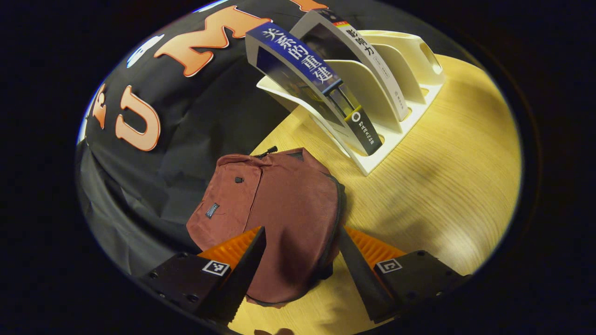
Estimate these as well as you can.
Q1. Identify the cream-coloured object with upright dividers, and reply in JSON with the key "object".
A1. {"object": "book rack"}

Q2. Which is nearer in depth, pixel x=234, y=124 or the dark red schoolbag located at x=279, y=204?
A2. the dark red schoolbag located at x=279, y=204

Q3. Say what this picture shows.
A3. A gripper with two orange-and-black fingers reaches toward a dark red bag on a wooden table, near a cream rack holding books and a black cloth with large orange letters.

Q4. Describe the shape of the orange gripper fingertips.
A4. Tapered, pointed wedges

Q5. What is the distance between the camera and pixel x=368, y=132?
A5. 17.8 cm

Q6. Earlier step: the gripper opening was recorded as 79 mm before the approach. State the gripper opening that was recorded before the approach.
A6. The recorded gripper opening was 79 mm.

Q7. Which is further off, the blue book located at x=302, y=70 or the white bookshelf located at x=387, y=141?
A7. the white bookshelf

